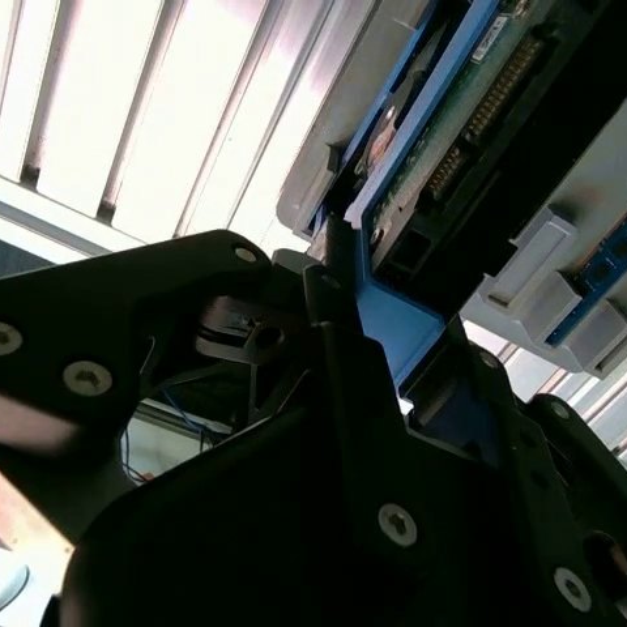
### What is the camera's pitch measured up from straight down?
32°.

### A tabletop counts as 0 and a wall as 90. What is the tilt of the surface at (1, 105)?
0°.

